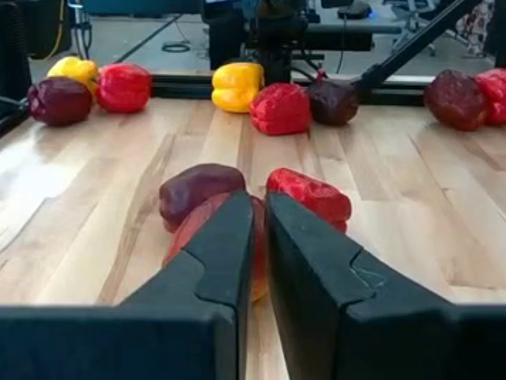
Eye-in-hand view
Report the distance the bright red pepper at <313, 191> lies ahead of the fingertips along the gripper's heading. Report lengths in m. approx. 0.235 metres
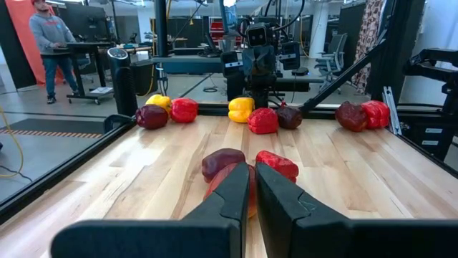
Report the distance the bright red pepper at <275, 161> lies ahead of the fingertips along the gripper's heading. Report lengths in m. approx. 0.235 metres
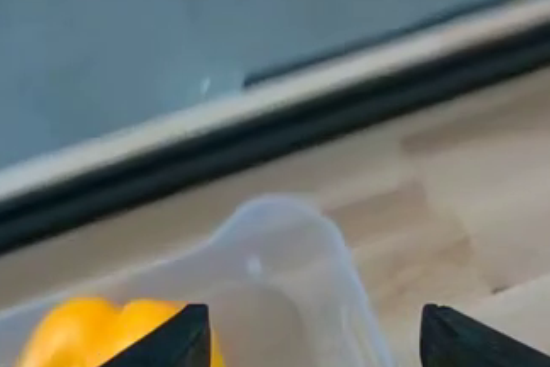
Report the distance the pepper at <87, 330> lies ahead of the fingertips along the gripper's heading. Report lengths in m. approx. 0.067 metres
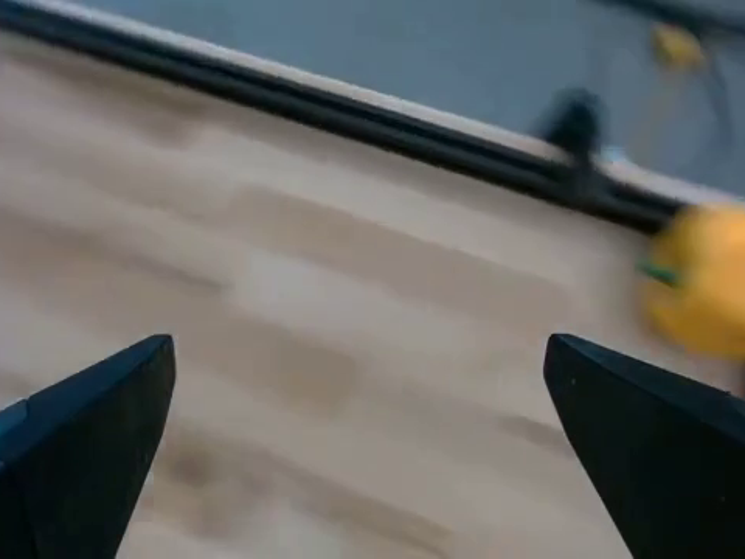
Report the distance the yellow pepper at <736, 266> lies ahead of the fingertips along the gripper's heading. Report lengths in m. approx. 0.158 metres
